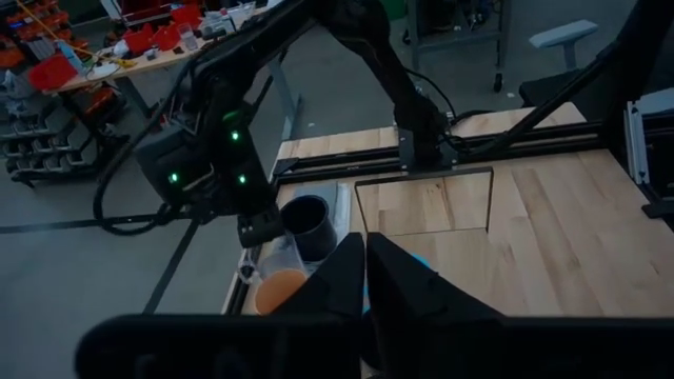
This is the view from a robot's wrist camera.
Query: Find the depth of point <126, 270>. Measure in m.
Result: 2.01 m.
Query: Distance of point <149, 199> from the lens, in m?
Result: 2.49 m.
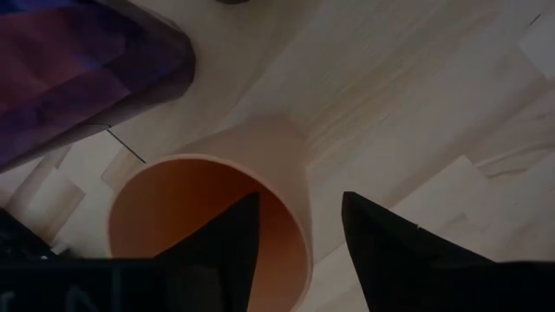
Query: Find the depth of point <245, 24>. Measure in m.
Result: 0.20 m.
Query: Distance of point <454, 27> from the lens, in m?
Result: 0.21 m.
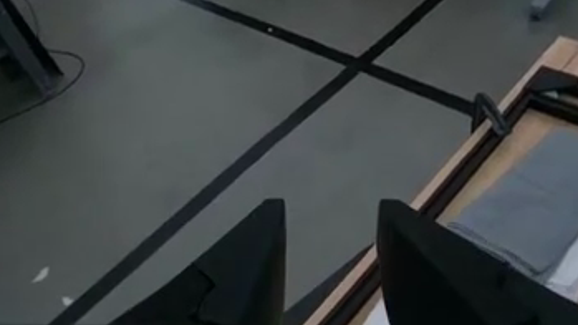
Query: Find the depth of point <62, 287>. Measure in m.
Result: 1.90 m.
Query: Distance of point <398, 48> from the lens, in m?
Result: 2.47 m.
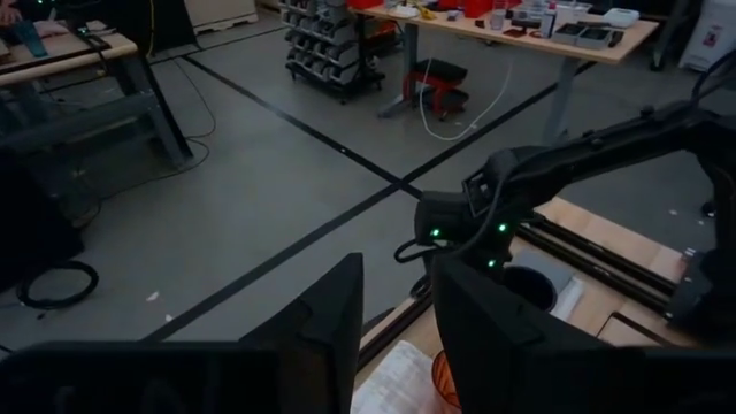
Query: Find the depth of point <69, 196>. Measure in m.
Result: 2.46 m.
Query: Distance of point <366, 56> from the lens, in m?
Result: 3.52 m.
